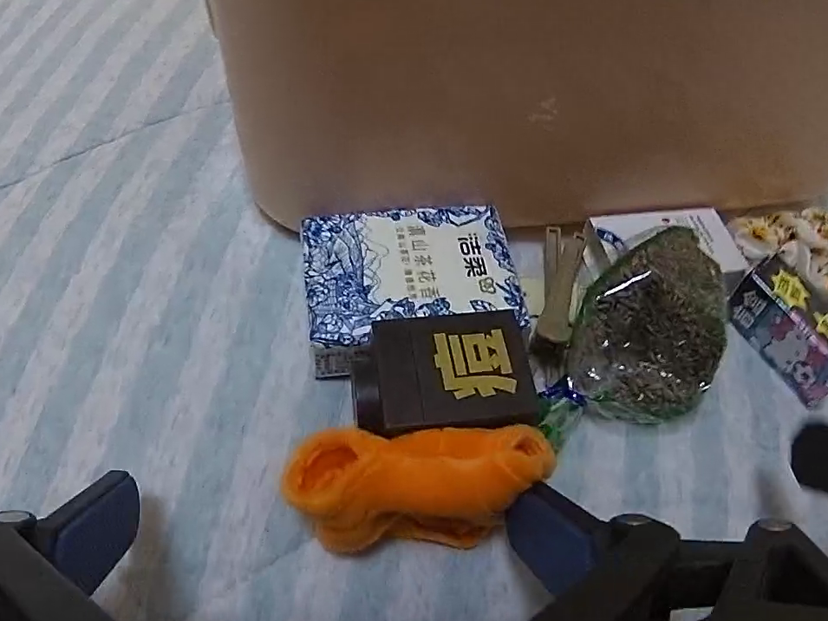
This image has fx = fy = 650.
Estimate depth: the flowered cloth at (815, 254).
It's roughly 19.6 cm from the lens.

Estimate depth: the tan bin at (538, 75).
It's roughly 16.3 cm from the lens.

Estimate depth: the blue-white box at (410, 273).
It's roughly 18.5 cm from the lens.

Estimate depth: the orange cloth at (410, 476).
It's roughly 14.0 cm from the lens.

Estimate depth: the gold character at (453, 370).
It's roughly 16.0 cm from the lens.

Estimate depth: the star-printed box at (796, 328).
It's roughly 17.4 cm from the lens.

